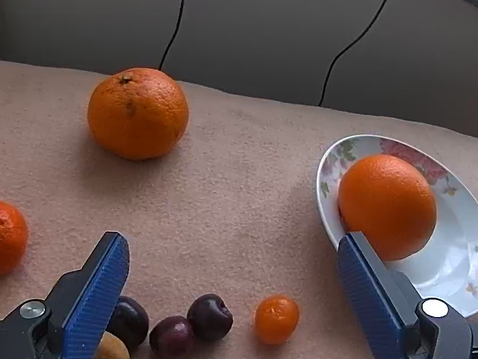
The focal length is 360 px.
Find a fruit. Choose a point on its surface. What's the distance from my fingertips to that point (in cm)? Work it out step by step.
Where the fingertips would meet: pixel (233, 236), depth ≈ 13.1 cm
Fruit: pixel (138, 111), depth ≈ 22.9 cm
Ahead = object depth - fingertip depth = 22.9 - 13.1 = 9.8 cm
Right of the fingertips ≈ -6.2 cm
Down from the fingertips ≈ -5.5 cm
Distance = √(ahead² + right² + down²) = √(9.8² + (-6.2)² + (-5.5)²) = 12.8 cm
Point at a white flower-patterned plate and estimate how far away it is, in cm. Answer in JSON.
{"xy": [455, 269], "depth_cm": 23.7}
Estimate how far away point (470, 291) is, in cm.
20.9
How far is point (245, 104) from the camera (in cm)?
34.6
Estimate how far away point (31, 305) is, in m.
0.072
